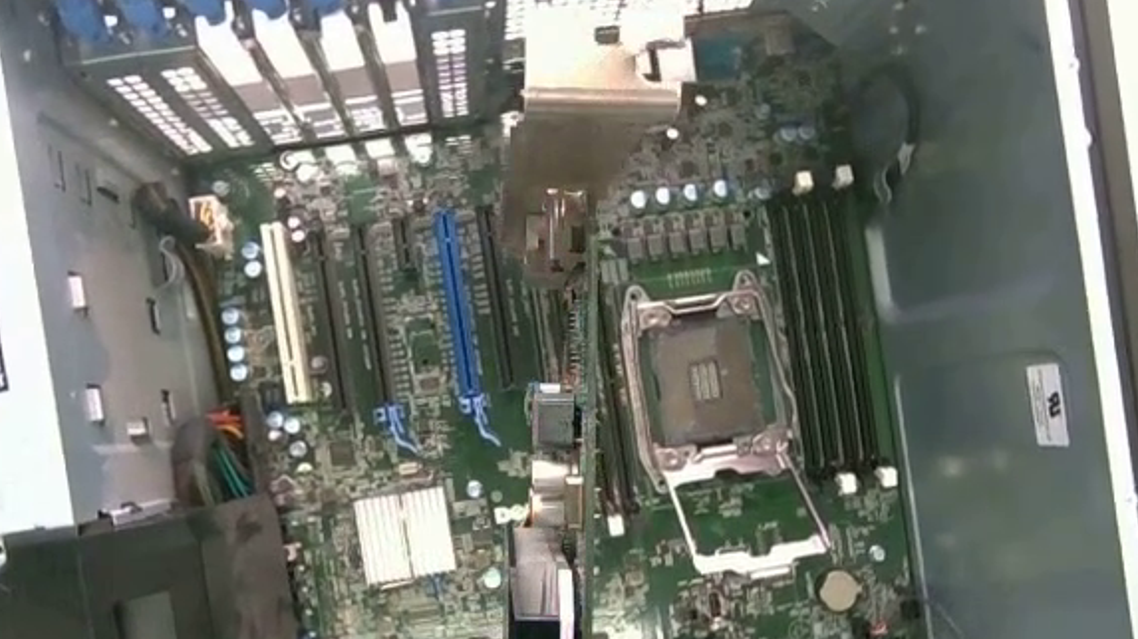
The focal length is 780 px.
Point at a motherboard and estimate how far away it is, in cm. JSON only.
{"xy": [394, 348], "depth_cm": 38.4}
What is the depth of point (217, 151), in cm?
37.0
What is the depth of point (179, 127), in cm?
33.7
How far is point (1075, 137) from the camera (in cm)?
24.3
